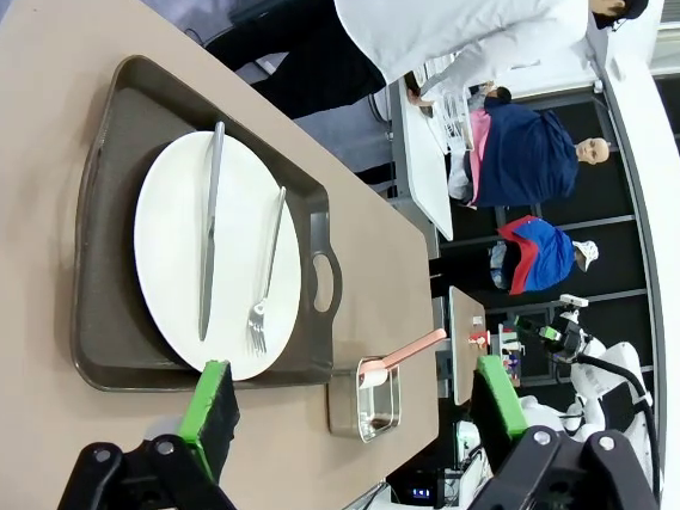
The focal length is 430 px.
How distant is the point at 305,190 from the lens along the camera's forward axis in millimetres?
619

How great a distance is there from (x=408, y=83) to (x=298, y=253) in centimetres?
112.2

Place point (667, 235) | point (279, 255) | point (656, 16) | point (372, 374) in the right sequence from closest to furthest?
point (279, 255)
point (372, 374)
point (656, 16)
point (667, 235)

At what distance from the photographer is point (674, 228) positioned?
374.3cm

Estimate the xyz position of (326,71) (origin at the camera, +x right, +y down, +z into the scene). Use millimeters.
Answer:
(-39, -520, 1153)

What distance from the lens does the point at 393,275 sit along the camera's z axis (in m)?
0.96

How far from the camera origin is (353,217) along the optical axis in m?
0.79

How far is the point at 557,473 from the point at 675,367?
496.7cm

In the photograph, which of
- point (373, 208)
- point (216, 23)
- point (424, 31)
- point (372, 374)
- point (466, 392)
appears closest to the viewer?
point (372, 374)

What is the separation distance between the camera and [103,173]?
0.32 m

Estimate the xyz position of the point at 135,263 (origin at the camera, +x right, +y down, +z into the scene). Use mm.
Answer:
(-163, 7, 321)

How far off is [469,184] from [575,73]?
3.59 metres

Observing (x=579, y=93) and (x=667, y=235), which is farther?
(x=579, y=93)

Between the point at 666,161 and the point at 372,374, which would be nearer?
the point at 372,374

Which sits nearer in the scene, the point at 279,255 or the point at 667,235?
the point at 279,255

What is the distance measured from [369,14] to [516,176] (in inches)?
56.42

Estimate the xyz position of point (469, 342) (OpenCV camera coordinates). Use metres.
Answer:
(0.701, 0.477, 2.263)

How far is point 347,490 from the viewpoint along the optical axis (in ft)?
2.04

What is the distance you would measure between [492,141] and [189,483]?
92.72 inches

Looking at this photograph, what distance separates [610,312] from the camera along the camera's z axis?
4140 millimetres

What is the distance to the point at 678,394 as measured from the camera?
3387 millimetres

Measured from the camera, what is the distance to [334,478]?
0.59 metres

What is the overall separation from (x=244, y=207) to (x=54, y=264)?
237 mm
